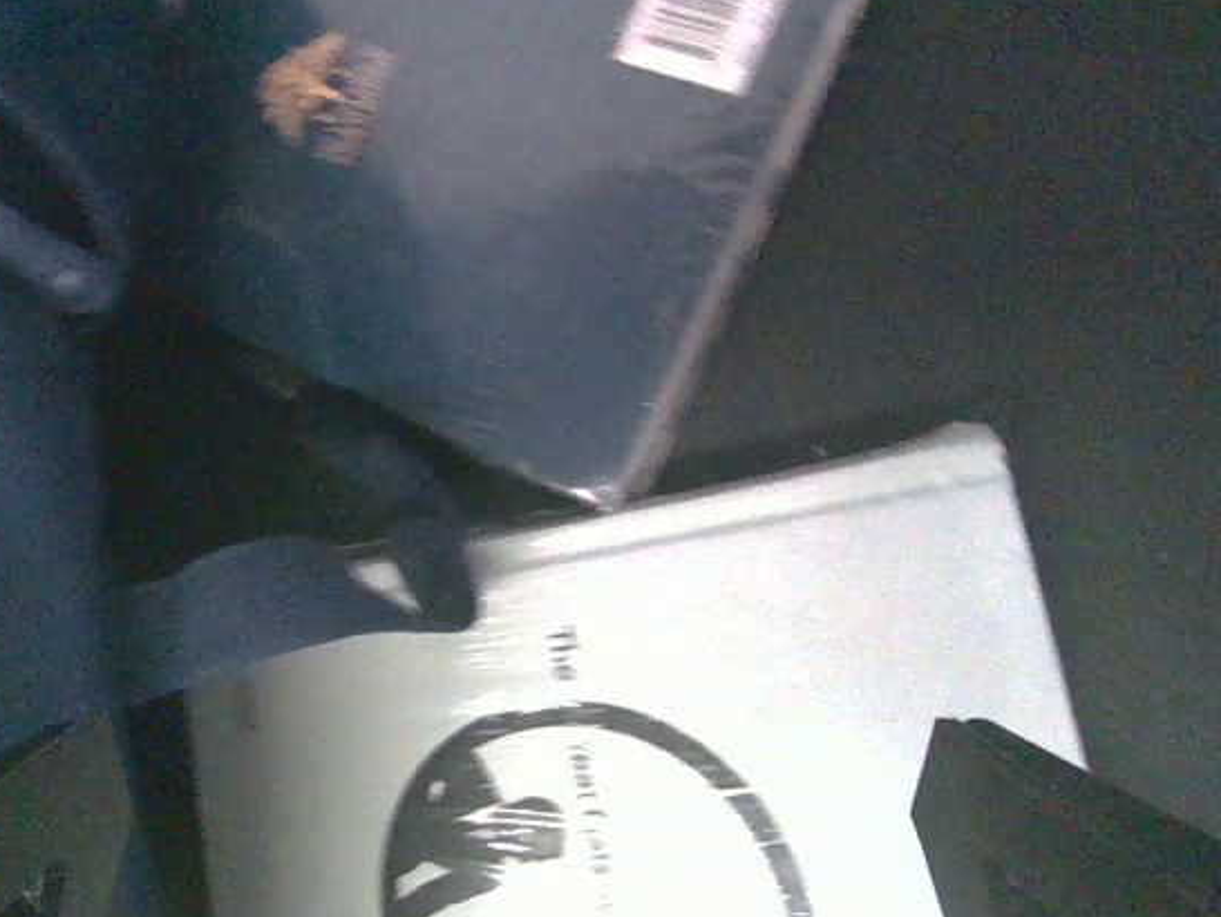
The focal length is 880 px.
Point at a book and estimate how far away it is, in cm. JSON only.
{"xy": [642, 781], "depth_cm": 20.0}
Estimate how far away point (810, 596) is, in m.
0.193
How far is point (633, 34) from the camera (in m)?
0.212
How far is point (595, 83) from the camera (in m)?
0.215
